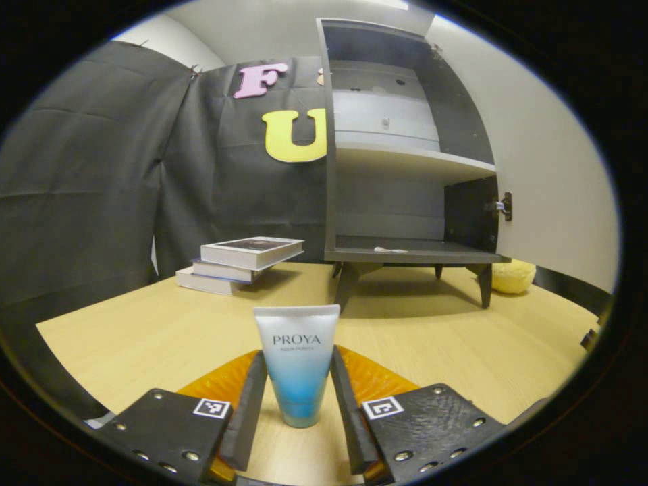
From the camera's viewpoint, the closer of the spot at x=451, y=211 and the table at x=136, y=337 is the table at x=136, y=337.
Between the upright tube at x=298, y=361 and the spot at x=170, y=319, the one that lies farther from the camera is the spot at x=170, y=319.
Of the spot at x=362, y=396 and the spot at x=389, y=114, the more remote from the camera is the spot at x=389, y=114.
The camera sees the spot at x=370, y=287 at a depth of 57 centimetres.
